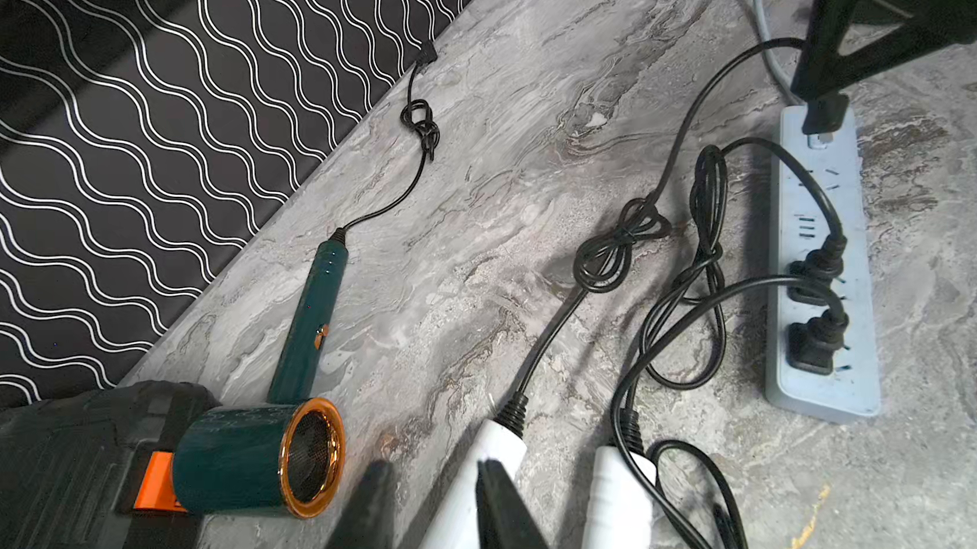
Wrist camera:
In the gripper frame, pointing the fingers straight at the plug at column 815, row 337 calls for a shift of 20.8 centimeters right and 4.5 centimeters down.
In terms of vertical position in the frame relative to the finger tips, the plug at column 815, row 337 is further up.
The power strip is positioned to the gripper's right.
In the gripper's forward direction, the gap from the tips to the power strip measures 9.7 centimeters.
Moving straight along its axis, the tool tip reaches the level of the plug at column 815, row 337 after 11.2 centimeters.
